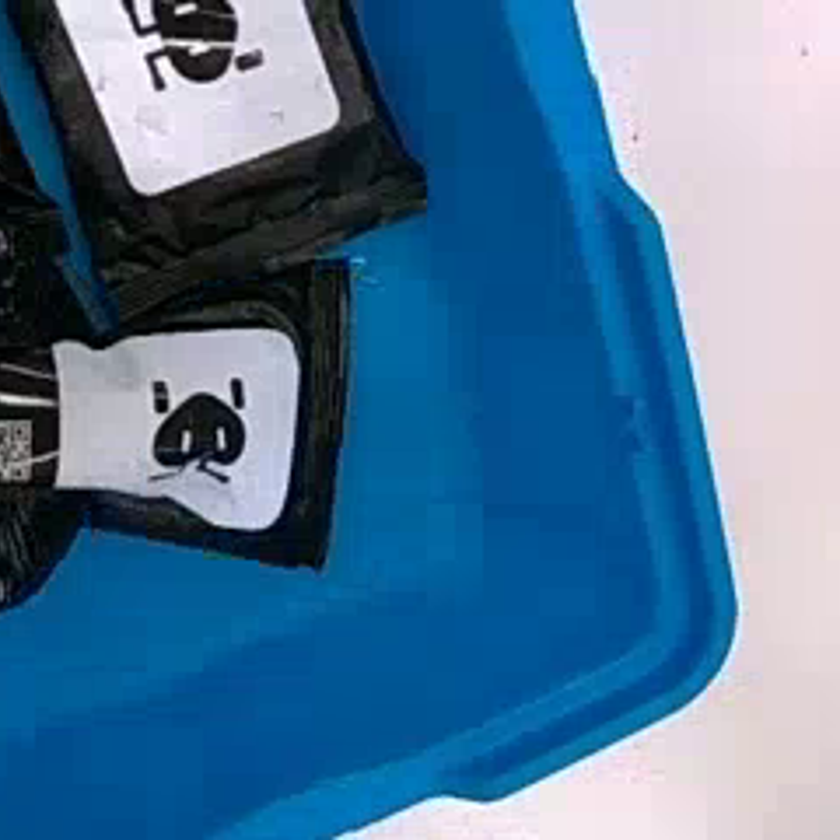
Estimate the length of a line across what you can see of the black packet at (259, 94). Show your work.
Actual size: about 8.1 cm
Edge pixels: (66, 163), (366, 56)
Apparent size = sqrt((366 - 66)^2 + (163 - 56)^2) = 319 px
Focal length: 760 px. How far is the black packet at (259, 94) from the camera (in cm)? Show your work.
Depth = focal length * actual size / apparent size = 760 * 8.1 / 319 = 19.3 cm
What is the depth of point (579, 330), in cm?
17.8
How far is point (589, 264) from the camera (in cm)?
16.8
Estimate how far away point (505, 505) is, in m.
0.236
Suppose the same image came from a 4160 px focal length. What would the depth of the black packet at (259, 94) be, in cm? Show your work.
Depth = focal length * actual size / apparent size = 4160 * 8.1 / 319 = 105.6 cm
